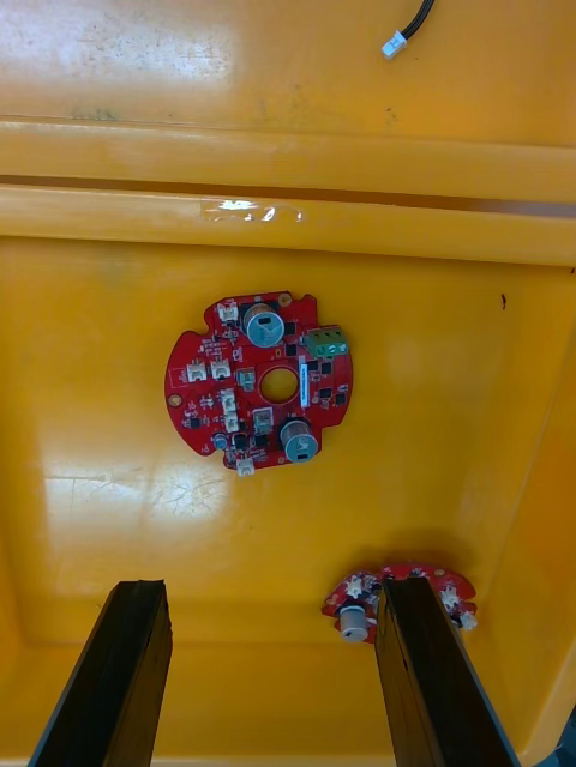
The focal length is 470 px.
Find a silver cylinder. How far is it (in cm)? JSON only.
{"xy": [263, 326], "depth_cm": 19.8}
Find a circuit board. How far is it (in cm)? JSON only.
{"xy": [215, 390], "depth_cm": 22.4}
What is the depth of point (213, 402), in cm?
22.6
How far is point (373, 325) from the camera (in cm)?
22.7
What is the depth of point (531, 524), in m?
0.265
